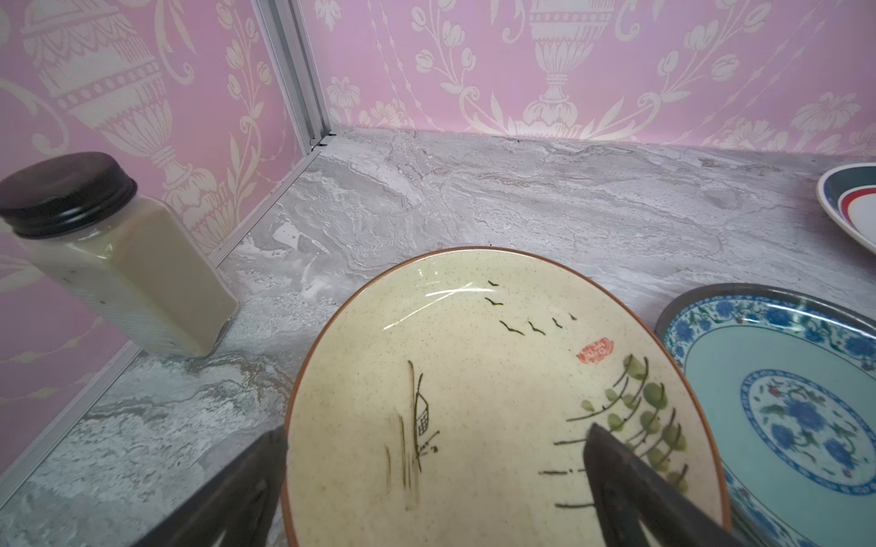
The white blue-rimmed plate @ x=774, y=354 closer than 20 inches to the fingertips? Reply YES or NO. YES
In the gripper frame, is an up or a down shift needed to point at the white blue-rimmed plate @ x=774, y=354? down
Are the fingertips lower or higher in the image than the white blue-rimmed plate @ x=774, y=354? lower
